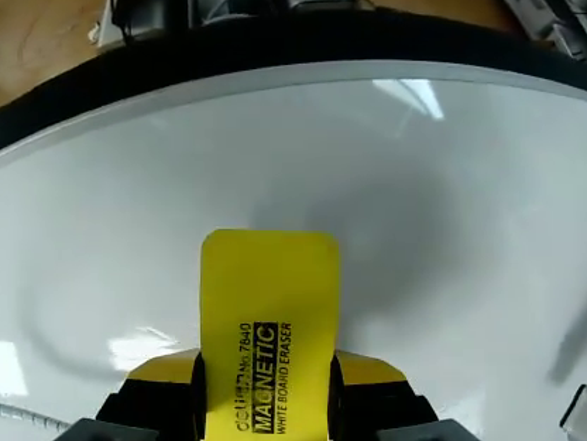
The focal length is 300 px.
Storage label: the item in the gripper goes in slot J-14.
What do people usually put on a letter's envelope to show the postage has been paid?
A postage stamp
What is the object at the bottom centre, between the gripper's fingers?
A magnetic whiteboard eraser
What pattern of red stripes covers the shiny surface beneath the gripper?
The shiny surface has no red stripes; it is plain white or light grey.
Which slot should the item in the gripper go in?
Slot J-14
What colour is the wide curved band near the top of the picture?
Black
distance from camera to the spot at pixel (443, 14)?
around 1145 mm
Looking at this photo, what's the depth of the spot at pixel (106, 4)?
around 648 mm
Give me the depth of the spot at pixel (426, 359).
around 159 mm
